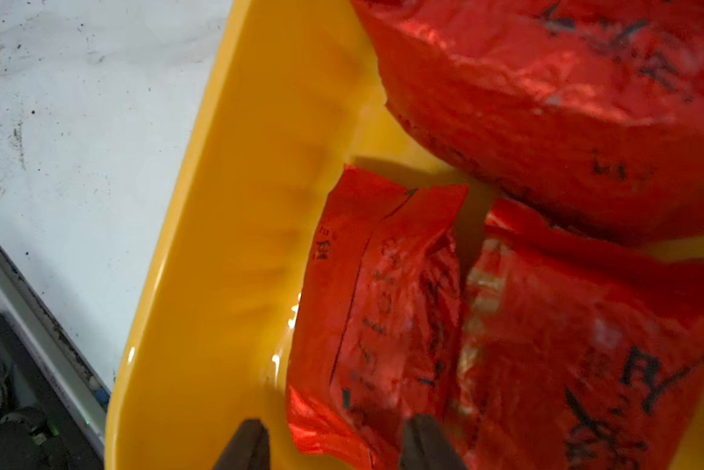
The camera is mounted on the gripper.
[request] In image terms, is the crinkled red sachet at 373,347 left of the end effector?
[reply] No.
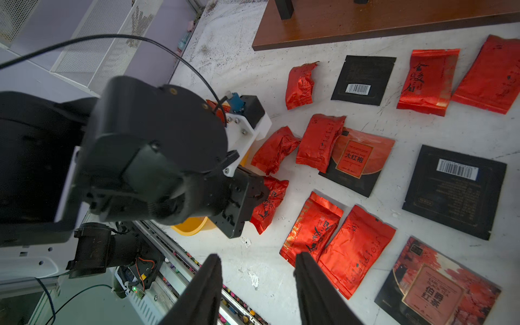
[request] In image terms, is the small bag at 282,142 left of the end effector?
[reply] No.
